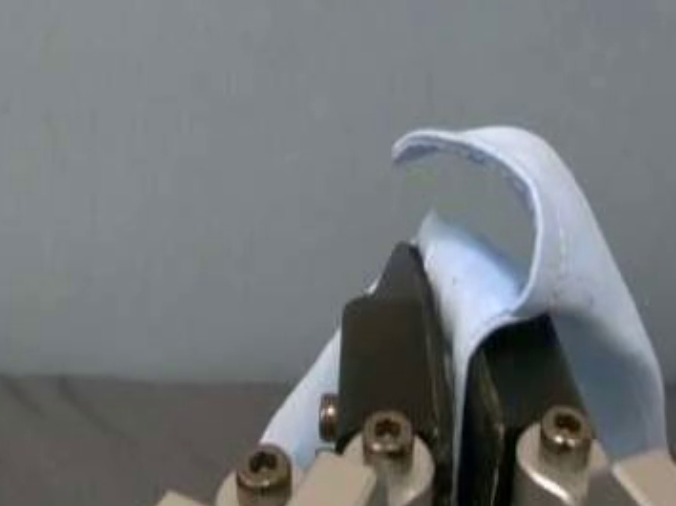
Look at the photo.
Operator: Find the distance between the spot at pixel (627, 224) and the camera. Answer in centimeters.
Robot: It's roughly 59.1 centimeters from the lens.
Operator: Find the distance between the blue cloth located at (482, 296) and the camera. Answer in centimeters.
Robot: It's roughly 11.8 centimeters from the lens.
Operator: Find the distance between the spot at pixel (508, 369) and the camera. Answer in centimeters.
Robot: It's roughly 10.5 centimeters from the lens.
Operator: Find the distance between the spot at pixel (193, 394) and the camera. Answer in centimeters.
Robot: It's roughly 58.5 centimeters from the lens.
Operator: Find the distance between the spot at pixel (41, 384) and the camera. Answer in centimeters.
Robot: It's roughly 56.8 centimeters from the lens.
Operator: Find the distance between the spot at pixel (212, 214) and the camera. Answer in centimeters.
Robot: It's roughly 55.3 centimeters from the lens.
